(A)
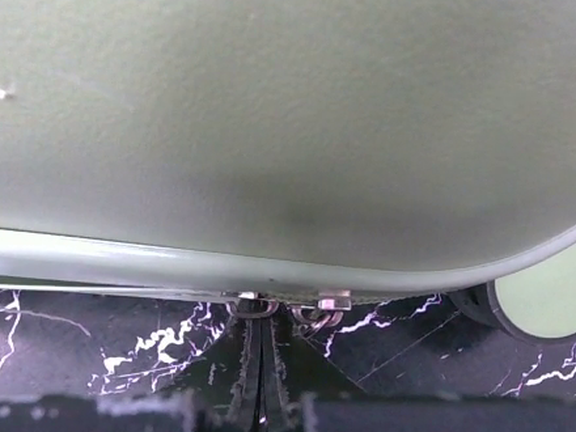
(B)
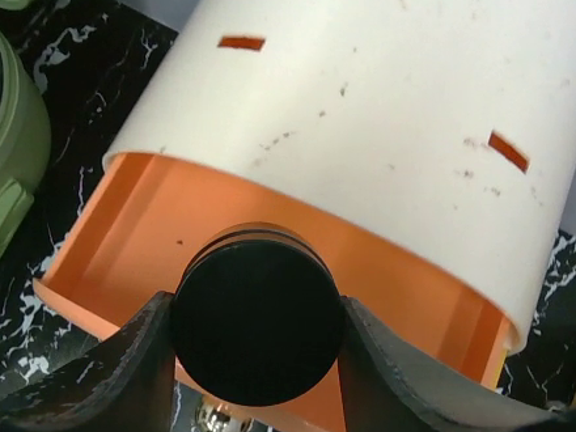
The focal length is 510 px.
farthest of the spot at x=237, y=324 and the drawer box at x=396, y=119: The drawer box at x=396, y=119
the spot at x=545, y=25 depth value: 22.2 centimeters
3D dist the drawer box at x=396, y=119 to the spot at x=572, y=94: 9.3 centimeters
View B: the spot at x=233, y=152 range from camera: 18.8 centimeters
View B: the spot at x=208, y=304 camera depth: 12.9 centimeters
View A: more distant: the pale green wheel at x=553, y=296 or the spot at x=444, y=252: The pale green wheel at x=553, y=296
